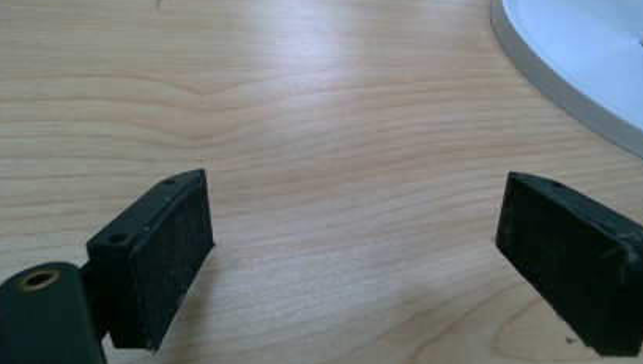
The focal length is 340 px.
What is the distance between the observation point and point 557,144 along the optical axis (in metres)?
0.165

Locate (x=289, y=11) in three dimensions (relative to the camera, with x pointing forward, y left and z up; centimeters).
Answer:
(18.9, 1.8, 9.5)

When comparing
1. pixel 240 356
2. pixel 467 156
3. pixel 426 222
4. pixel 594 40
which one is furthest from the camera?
pixel 594 40

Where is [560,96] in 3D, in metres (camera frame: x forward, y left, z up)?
(0.182, -0.128, 0.046)

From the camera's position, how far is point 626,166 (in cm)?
16.5

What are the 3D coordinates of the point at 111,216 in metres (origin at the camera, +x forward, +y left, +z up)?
(0.107, 0.067, -0.011)

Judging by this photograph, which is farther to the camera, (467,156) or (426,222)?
(467,156)

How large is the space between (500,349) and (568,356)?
2.3 cm

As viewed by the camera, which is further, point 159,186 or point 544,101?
point 544,101

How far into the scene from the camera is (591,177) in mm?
157

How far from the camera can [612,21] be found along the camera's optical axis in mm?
238

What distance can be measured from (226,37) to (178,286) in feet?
0.433

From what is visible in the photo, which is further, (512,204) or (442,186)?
(442,186)

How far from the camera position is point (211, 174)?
0.400ft

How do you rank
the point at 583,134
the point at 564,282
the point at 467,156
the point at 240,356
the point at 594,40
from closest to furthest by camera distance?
the point at 564,282 < the point at 240,356 < the point at 467,156 < the point at 583,134 < the point at 594,40

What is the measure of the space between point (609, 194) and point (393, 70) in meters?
0.114

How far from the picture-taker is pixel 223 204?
0.380 ft

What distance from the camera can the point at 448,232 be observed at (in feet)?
0.410

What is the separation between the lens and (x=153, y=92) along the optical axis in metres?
0.139

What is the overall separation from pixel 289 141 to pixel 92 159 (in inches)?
2.76

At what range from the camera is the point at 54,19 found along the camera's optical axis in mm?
154

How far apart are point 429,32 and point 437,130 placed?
0.268ft
